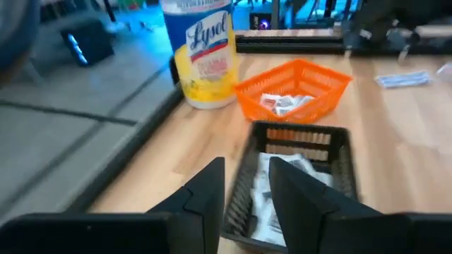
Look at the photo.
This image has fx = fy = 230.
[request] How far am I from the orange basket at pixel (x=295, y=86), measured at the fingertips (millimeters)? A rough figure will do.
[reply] 362 mm
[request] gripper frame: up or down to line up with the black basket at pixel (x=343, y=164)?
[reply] down
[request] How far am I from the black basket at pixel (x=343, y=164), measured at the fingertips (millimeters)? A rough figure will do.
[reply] 177 mm
